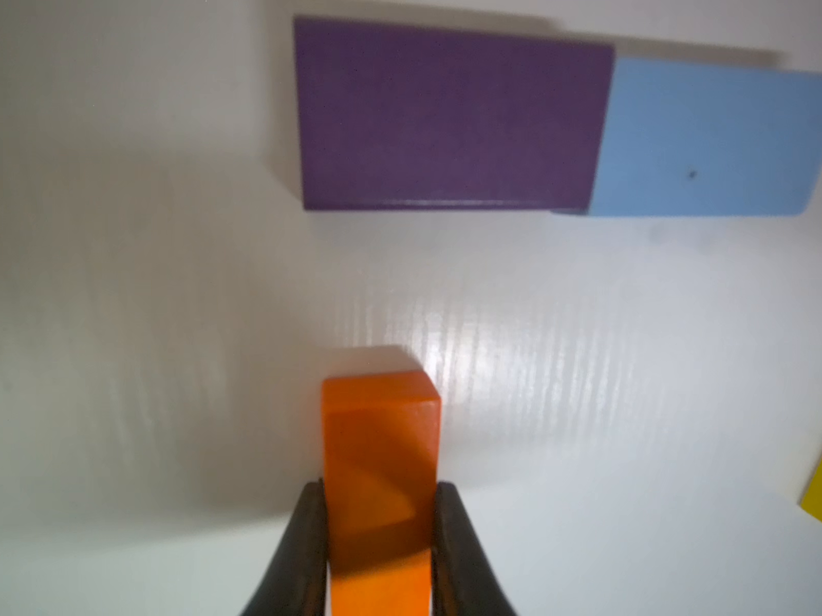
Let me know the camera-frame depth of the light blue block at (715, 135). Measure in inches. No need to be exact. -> About 3 inches.
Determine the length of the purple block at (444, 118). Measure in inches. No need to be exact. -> About 2 inches.
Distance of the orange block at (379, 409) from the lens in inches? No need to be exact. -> About 3 inches.
